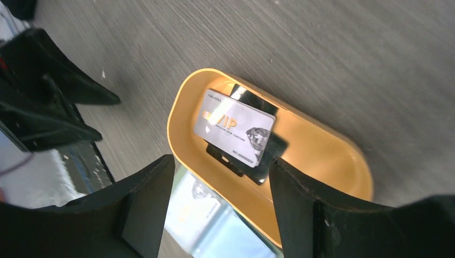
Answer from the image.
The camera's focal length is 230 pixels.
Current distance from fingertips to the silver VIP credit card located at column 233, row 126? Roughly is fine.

0.10 meters

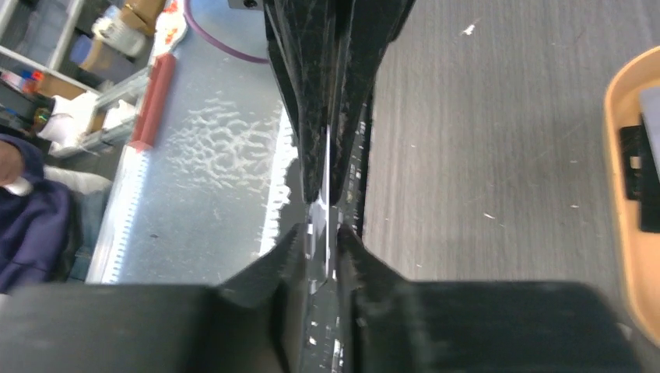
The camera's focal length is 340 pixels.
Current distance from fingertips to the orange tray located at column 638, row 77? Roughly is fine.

0.24 meters

